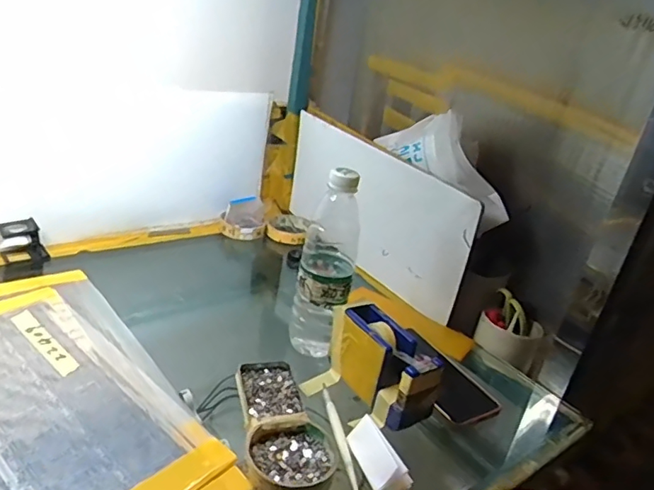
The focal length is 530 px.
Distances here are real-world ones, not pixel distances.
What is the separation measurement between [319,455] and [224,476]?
0.089 metres

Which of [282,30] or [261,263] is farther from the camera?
[261,263]

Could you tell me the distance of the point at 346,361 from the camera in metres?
0.598

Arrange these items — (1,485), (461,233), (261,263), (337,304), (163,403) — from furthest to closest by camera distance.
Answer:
(261,263), (461,233), (337,304), (163,403), (1,485)

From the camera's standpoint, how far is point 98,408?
511 millimetres

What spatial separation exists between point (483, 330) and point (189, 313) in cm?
51.1

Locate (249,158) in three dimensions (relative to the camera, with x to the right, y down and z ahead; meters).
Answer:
(-0.145, -0.161, 0.986)

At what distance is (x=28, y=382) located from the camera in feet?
1.730

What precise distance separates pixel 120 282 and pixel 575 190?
2.335ft

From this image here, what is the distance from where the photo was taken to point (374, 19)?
1031mm

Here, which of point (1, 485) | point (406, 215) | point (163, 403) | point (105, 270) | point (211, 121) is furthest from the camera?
point (211, 121)

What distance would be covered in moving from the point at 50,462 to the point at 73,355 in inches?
5.85

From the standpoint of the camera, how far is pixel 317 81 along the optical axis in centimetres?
115.4

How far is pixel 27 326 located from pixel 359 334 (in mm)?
384

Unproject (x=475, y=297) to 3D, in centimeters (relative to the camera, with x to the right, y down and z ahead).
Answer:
(21.2, 7.4, 74.7)

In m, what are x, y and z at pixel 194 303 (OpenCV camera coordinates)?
(-0.240, 0.106, 0.952)

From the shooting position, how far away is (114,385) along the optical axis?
0.543 meters

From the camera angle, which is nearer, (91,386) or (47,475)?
(47,475)

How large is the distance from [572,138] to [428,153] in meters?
0.188

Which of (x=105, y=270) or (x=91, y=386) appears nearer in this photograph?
(x=91, y=386)

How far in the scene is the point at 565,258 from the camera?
2.310 ft

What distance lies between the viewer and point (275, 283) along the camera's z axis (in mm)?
1126

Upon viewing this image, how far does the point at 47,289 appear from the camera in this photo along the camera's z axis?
679 millimetres
